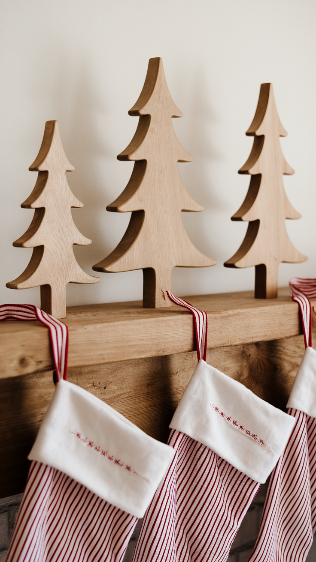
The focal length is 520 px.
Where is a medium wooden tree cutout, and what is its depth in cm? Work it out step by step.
Location: (155, 196)
Endpoints: (153, 307), (156, 58)
Apparent size = sqrt((156 - 153)^2 + (307 - 58)^2) = 249 px
True size: about 37.1 cm
Depth = focal length * true size / apparent size = 520 * 37.1 / 249 = 77.5 cm
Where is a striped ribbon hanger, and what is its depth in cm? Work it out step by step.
Location: (198, 324)
Endpoints: (169, 290), (205, 360)
Apparent size = sqrt((205 - 169)^2 + (360 - 290)^2) = 79 px
True size: about 11.1 cm
Depth = focal length * true size / apparent size = 520 * 11.1 / 79 = 73.1 cm
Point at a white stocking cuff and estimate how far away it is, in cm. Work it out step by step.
Location: (101, 449)
Endpoints: (48, 409), (155, 490)
Apparent size = sqrt((155 - 48)^2 + (490 - 409)^2) = 134 px
True size: about 16.4 cm
Depth = focal length * true size / apparent size = 520 * 16.4 / 134 = 63.6 cm
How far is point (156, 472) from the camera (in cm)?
64.4
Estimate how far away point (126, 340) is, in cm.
68.1
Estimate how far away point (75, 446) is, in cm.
63.4
